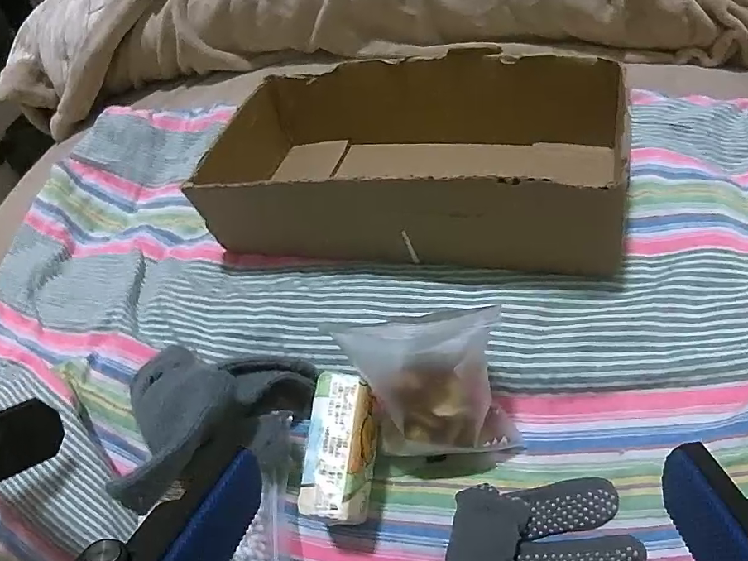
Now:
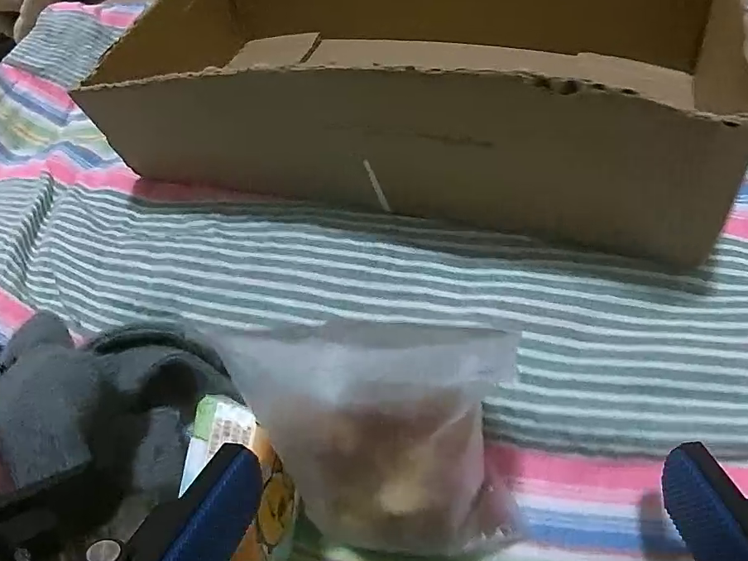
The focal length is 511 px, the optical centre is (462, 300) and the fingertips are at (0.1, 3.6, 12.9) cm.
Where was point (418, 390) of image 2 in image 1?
[451, 340]
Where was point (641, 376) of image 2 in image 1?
[583, 341]
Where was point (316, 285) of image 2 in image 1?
[378, 309]
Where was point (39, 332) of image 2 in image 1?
[173, 358]
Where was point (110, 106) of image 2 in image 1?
[218, 199]
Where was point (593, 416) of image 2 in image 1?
[555, 367]
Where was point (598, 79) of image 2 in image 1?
[532, 174]
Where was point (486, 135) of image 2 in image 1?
[477, 211]
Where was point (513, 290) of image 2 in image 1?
[501, 300]
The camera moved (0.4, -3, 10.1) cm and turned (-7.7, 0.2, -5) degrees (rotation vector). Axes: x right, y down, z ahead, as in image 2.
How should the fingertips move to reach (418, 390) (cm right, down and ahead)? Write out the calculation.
Same point in image 1: (451, 340)
Lens distortion: small
With the camera's turn undone = (451, 340) rotated by (7.7, -0.2, 5) degrees = (449, 270)
Parallax in y = 270 − 390 = -120 px
Pixels from centre = 270 − 300 = -30 px
Depth = (focal length × move down − pixels from centre × move ahead) / parallax = (511 × (-3) − (-30) × 10.1) / (-120) = (-1533 − (-303)) / (-120) = -1230 / (-120) = 10.2 cm
Right of the camera = (x − centre x) × depth / focal length = (418 − 462) × 10.2 / 511 = -0.9 cm
Down from the camera = (y − centre y) × depth / focal length = (390 − 300) × 10.2 / 511 = 1.8 cm
Offset = (right, down, depth) − fingertips = (-0.9, 1.8, 10.2) − (0.1, 3.6, 12.9) = (-1.0, -1.8, -2.7) cm
Would closing now pinch that exact spot? no
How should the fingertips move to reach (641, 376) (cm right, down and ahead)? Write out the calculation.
Same point in image 1: (583, 341)
Lens distortion: small
With the camera's turn undone = (583, 341) rotated by (7.7, -0.2, 5) degrees = (580, 283)
Parallax in y = 283 − 376 = -93 px
Pixels from centre = 283 − 300 = -17 px
Depth = (focal length × move down − pixels from centre × move ahead) / parallax = (511 × (-3) − (-17) × 10.1) / (-93) = (-1533 − (-171.7)) / (-93) = -1361.3 / (-93) = 14.6 cm
Right of the camera ≈ 5.4 cm
Down from the camera ≈ 2.3 cm
Offset = (right, down, depth) − fingertips = (5.4, 2.3, 14.6) − (0.1, 3.6, 12.9) = (5.3, -1.3, 1.7) cm
Would closing now pinch that exact spot? no
